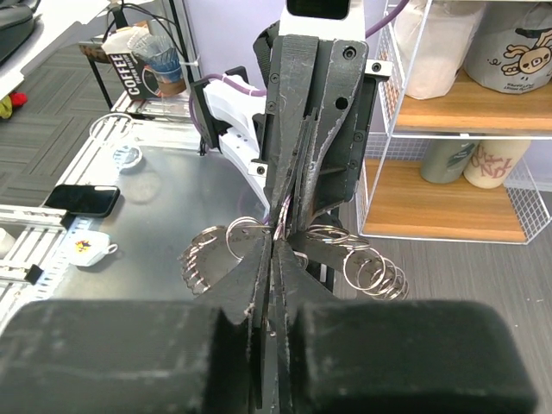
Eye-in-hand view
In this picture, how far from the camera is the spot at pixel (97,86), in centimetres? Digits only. 223.9
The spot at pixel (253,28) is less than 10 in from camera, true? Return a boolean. False
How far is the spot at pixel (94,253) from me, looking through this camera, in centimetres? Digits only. 58.6
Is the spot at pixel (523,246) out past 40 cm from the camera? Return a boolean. True
